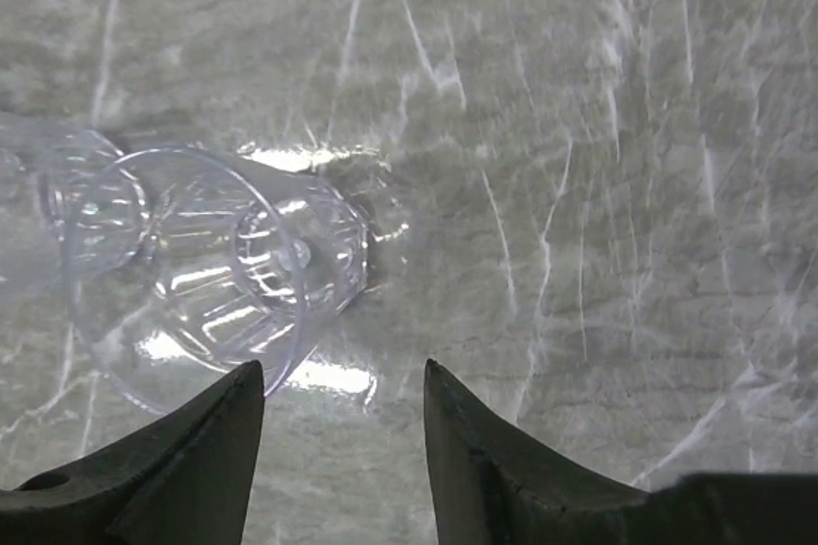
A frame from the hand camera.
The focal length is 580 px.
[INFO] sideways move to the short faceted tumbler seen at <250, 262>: left 4.5 centimeters
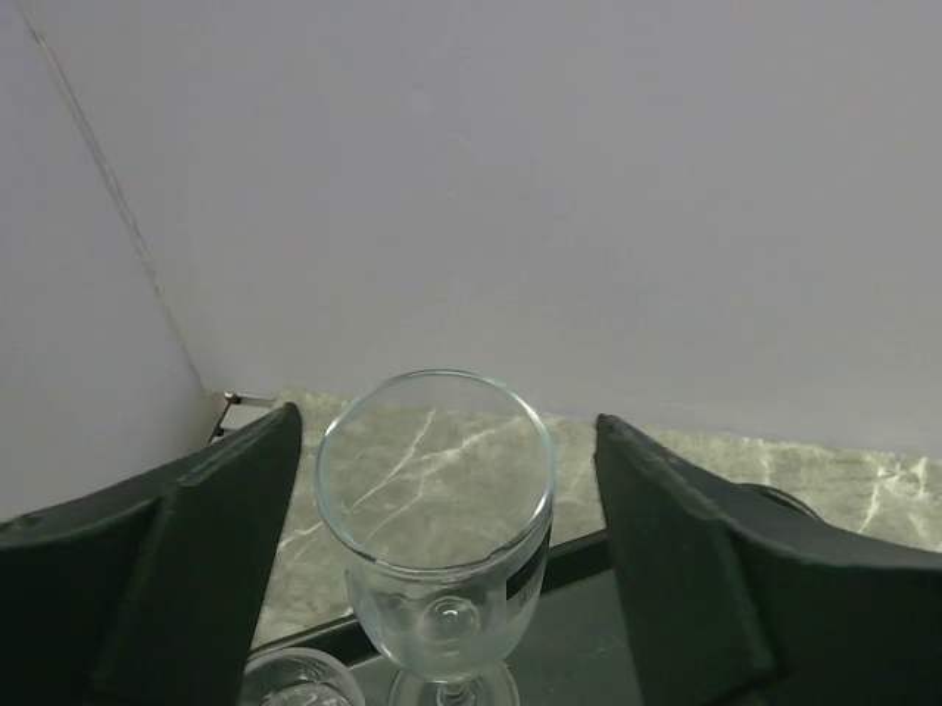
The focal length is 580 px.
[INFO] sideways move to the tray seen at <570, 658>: right 5.9 centimeters
